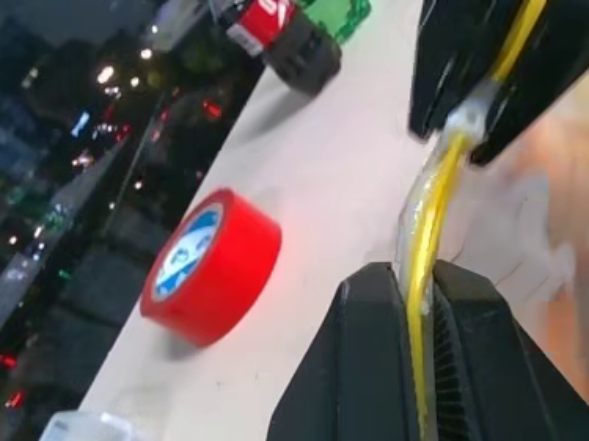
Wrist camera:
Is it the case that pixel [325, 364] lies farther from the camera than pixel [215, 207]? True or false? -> False
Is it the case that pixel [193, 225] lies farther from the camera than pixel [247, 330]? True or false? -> True
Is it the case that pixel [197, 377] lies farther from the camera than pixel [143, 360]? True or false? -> False
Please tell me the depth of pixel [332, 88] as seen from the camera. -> 54.7 centimeters
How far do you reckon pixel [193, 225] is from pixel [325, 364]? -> 42.0 centimeters
